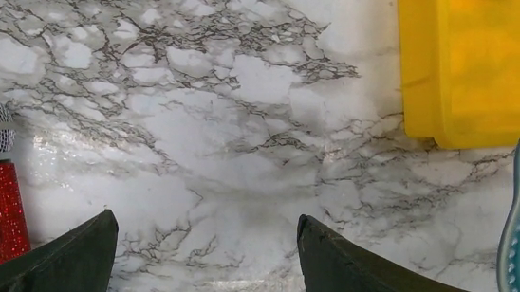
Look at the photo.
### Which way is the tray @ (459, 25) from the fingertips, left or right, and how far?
25.7 centimetres right

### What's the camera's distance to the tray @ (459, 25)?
Approx. 38.2 centimetres

